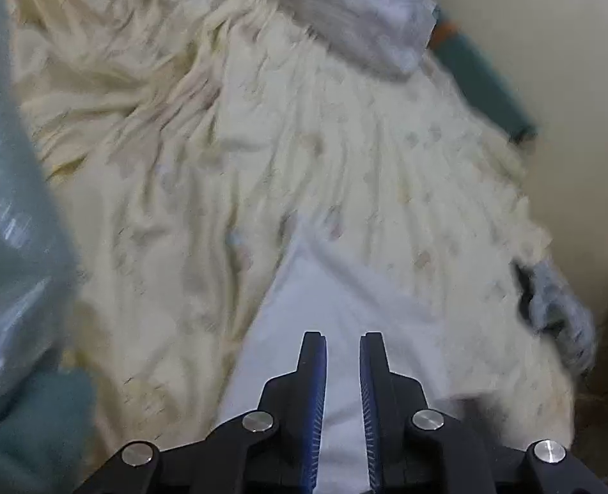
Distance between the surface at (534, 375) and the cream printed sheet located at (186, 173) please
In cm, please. About 76.2 cm.
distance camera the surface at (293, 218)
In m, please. About 0.490 m.
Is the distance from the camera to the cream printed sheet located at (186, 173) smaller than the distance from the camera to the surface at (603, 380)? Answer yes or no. Yes.
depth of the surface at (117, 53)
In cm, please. About 40.3 cm.
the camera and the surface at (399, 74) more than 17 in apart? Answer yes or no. Yes.
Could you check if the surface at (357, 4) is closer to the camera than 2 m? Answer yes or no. Yes.
